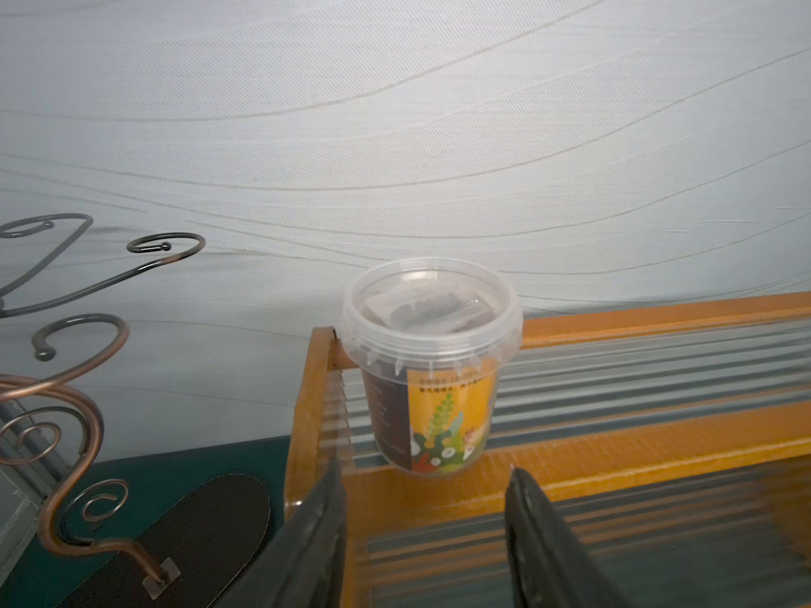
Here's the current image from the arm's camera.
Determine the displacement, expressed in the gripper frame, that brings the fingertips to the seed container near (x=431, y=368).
right: 1 mm / up: 17 mm / forward: 27 mm
